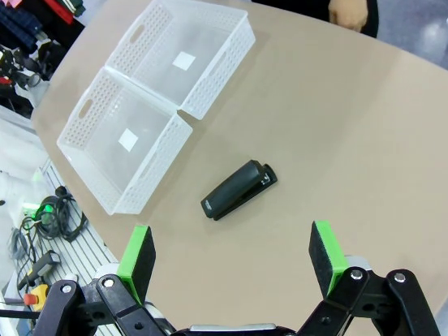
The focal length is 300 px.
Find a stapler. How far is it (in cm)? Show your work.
Position in the image: (239, 190)
Edges: (203, 210), (270, 166)
Apparent span = sqrt((270 - 203)^2 + (210 - 166)^2) = 80 px
Real span: about 12.1 cm
Distance from the camera = focal length * real span / apparent span = 300 * 12.1 / 80 = 45.4 cm
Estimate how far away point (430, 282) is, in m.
0.297
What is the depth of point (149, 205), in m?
0.532
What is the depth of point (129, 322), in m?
0.076
